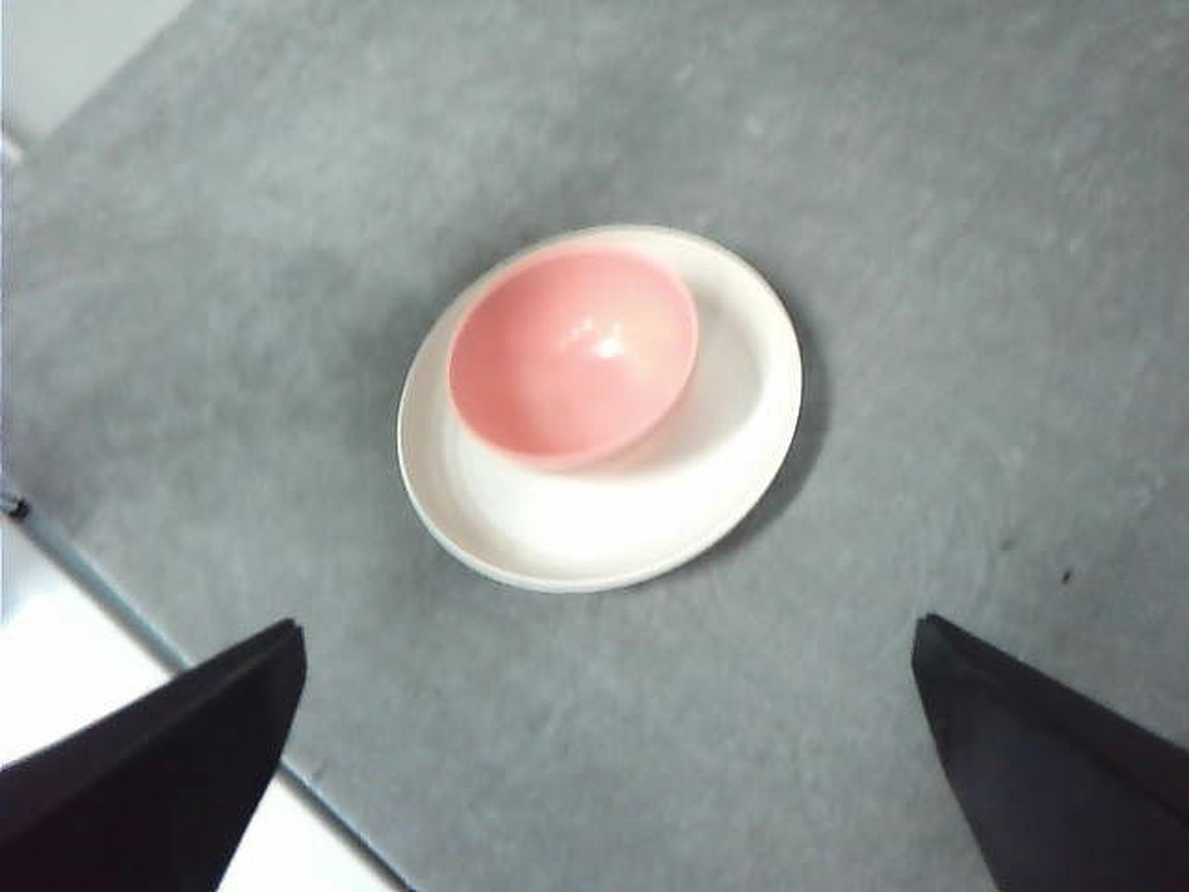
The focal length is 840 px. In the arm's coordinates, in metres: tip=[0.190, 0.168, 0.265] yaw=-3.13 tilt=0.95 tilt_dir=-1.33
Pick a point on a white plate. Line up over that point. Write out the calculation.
White plate: pixel (608, 524)
Where the gripper would land: (795, 833)
Gap right in the picture ≈ -0.070 m
Gap up in the picture ≈ 0.132 m
Picture right, in the arm's axes = (cos(yaw), sin(yaw)) = (cos(-3.13), sin(-3.13)) = (-1.000, -0.012)
Picture up, in the arm's axes = (-sin(yaw), cos(yaw)) = (0.012, -1.000)
Move = gap right · picture right + gap up · picture up = -0.070 · (-1.000, -0.012) + 0.132 · (0.012, -1.000) = (0.072, -0.131) m
Target = tip + move = (0.190, 0.168) + (0.072, -0.131) = (0.262, 0.037) m
Length of the move = √(0.072² + (-0.131)²) = 0.149 m
Lined up before moving (within 0.02 m)? 0.149 ≥ 0.02, so no
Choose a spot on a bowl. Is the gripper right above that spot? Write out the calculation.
Bowl: pixel (576, 344)
Where the gripper would land: (795, 833)
Gap right in the picture ≈ -0.083 m
Gap up in the picture ≈ 0.229 m
Picture right, in the arm's axes = (cos(yaw), sin(yaw)) = (cos(-3.13), sin(-3.13)) = (-1.000, -0.012)
Picture up, in the arm's axes = (-sin(yaw), cos(yaw)) = (0.012, -1.000)
Move = gap right · picture right + gap up · picture up = -0.083 · (-1.000, -0.012) + 0.229 · (0.012, -1.000) = (0.086, -0.228) m
Target = tip + move = (0.190, 0.168) + (0.086, -0.228) = (0.276, -0.060) m
Length of the move = √(0.086² + (-0.228)²) = 0.244 m
Lined up (within 0.02 m)? 0.244 ≥ 0.02, so no
